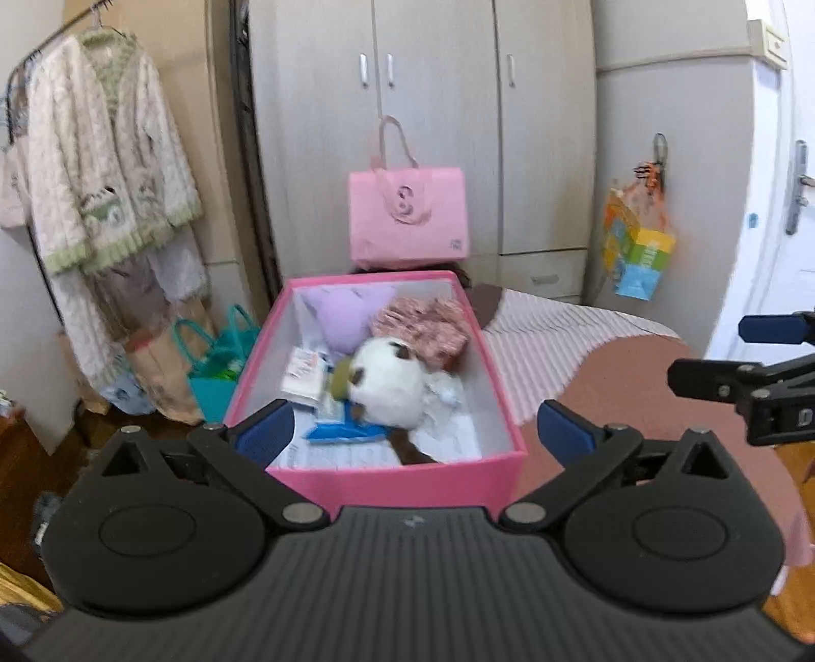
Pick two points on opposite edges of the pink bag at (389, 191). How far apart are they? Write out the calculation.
Actual size ≈ 31.0 cm
Edges: (349, 193), (464, 189)
Apparent size = √((464 − 349)² + (193 − 189)²) = 115 px
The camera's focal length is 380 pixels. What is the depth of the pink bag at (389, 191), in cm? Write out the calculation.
Distance = focal length × actual size / apparent size = 380 × 31.0 / 115 = 102.4 cm
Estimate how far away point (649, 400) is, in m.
0.387
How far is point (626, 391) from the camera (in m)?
0.408
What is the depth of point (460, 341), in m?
0.378
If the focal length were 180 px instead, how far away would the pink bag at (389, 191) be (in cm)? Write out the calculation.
Distance = focal length × actual size / apparent size = 180 × 31.0 / 115 = 48.5 cm
